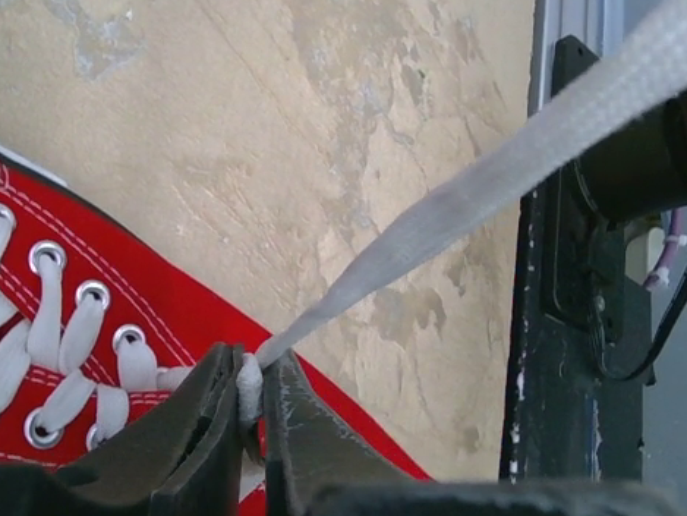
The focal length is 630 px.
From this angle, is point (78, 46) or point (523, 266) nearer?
point (78, 46)

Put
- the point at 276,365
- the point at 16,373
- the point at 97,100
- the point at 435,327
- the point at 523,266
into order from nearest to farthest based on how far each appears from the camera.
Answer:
1. the point at 276,365
2. the point at 16,373
3. the point at 97,100
4. the point at 435,327
5. the point at 523,266

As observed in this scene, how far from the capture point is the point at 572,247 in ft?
1.26

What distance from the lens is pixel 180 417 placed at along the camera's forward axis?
0.303 ft

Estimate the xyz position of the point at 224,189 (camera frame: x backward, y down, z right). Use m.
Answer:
(-0.249, -0.027, -0.048)

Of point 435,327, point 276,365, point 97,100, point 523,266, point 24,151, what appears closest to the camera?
point 276,365

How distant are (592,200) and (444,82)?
11.9 cm

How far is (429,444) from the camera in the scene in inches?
11.59

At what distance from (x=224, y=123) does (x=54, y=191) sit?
0.317 ft

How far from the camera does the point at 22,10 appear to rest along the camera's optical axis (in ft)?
0.69

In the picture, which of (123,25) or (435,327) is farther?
(435,327)

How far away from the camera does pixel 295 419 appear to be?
0.305 feet

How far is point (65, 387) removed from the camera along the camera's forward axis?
0.499 ft

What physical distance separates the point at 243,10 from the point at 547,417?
10.16 inches

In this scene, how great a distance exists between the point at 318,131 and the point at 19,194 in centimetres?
15.3

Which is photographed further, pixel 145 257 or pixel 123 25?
pixel 123 25

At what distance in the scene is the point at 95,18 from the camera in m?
0.23

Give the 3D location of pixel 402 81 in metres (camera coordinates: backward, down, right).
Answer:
(-0.333, -0.093, 0.030)

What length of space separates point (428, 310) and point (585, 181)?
15.0 centimetres

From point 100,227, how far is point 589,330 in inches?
11.78

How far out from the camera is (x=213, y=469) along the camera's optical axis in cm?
7.8

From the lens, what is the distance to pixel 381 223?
11.94 inches

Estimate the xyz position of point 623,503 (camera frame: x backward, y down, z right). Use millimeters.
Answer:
(-34, 13, 14)
